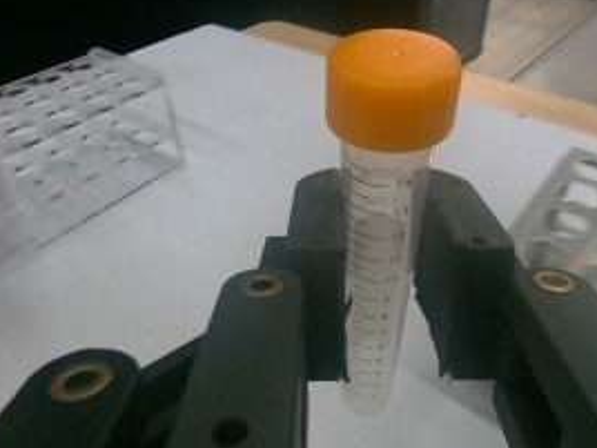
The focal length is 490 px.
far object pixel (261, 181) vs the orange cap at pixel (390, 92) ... pixel (261, 181)
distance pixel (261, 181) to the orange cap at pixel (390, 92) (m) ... 0.295
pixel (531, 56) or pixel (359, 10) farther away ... pixel (531, 56)
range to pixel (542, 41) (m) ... 2.291
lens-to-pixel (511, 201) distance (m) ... 0.316
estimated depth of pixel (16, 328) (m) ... 0.267
